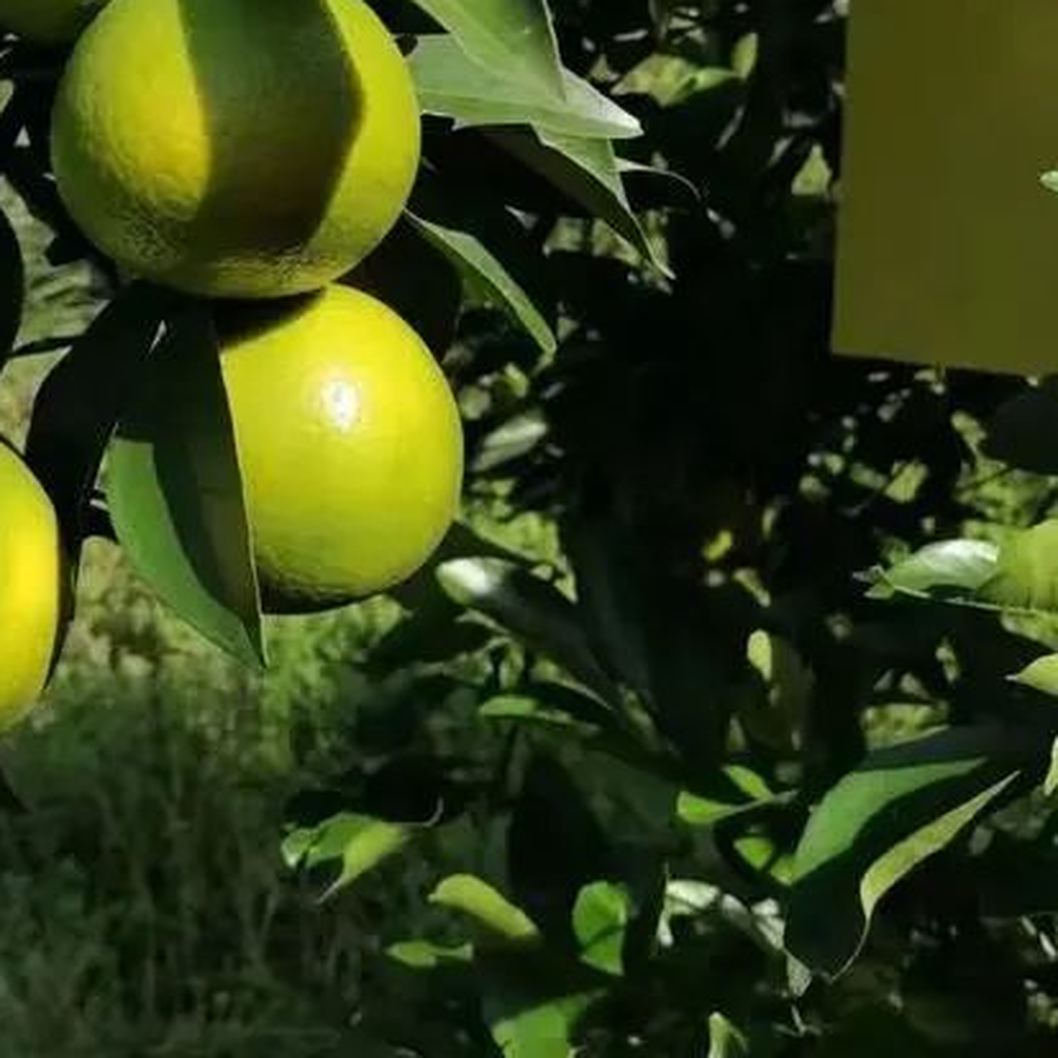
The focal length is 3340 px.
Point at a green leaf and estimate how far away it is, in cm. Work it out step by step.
Position in the image: (188, 493)
Endpoints: (170, 326), (219, 646)
Apparent span = sqrt((219 - 170)^2 + (646 - 326)^2) = 324 px
Physical span ≈ 6.2 cm
Distance = focal length * physical span / apparent span = 3340 * 6.2 / 324 = 63.9 cm
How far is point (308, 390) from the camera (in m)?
0.664
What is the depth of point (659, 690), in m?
0.950
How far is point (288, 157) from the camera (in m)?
0.633
